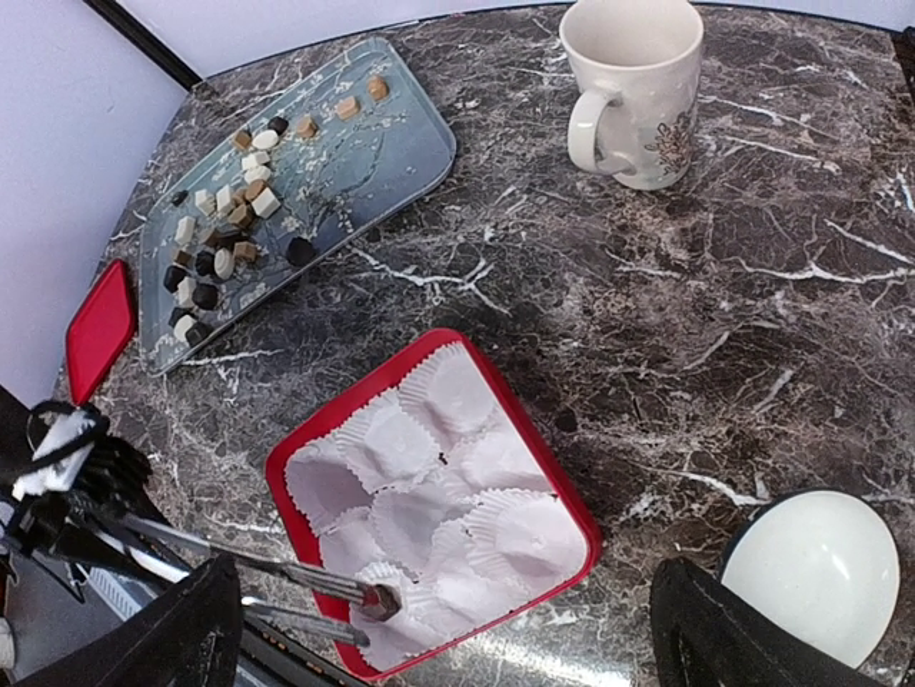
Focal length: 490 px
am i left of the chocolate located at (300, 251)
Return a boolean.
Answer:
False
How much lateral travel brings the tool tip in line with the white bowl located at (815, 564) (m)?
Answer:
0.192m right
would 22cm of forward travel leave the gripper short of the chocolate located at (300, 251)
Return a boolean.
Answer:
True
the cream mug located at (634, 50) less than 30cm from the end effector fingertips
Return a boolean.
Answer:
False
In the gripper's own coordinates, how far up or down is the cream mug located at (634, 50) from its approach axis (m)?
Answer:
0.152m up
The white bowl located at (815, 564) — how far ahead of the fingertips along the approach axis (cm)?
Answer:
5.7cm
